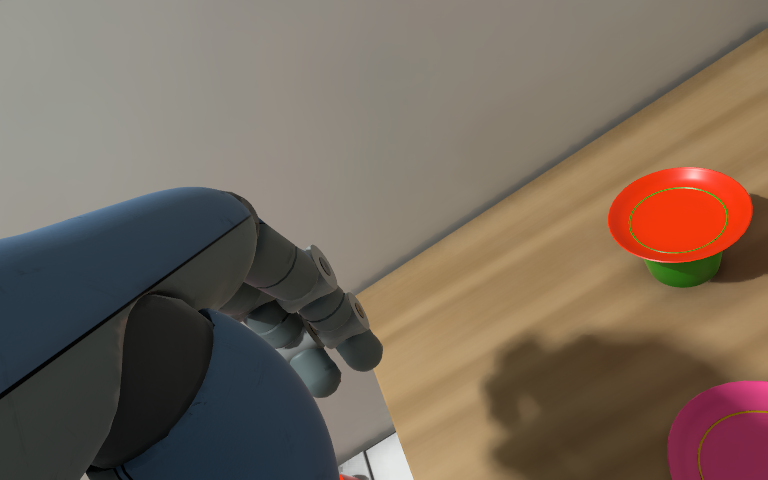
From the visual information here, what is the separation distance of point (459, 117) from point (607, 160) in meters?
0.162

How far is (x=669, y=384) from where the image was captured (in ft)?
1.167

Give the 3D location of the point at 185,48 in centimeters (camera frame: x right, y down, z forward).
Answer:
(-15.1, -14.6, 38.2)

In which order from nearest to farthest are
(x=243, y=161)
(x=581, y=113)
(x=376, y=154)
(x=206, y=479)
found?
(x=206, y=479)
(x=243, y=161)
(x=376, y=154)
(x=581, y=113)

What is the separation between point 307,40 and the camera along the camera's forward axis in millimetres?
406

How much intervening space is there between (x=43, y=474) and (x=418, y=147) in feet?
1.459

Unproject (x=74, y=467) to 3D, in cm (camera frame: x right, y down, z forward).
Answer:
(-5.2, 3.8, 8.4)

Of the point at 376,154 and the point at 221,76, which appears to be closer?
the point at 221,76

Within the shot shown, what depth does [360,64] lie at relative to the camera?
430 millimetres

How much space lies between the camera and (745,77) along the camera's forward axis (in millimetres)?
497

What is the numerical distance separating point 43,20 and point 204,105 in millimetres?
117

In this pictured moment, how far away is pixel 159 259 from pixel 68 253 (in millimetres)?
23

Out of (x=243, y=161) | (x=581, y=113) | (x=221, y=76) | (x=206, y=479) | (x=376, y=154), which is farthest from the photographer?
(x=581, y=113)

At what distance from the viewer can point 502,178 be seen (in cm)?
54.9

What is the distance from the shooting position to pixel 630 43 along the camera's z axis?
49.9cm

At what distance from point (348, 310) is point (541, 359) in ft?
0.694

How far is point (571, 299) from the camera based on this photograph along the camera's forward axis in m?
0.435

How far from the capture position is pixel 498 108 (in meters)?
0.496

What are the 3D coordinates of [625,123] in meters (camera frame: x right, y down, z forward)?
(0.258, -0.124, 0.535)

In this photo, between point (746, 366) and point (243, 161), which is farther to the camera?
point (243, 161)

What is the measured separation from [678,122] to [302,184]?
37.8 cm

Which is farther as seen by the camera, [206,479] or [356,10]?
[356,10]

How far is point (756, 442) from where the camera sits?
26.8 centimetres
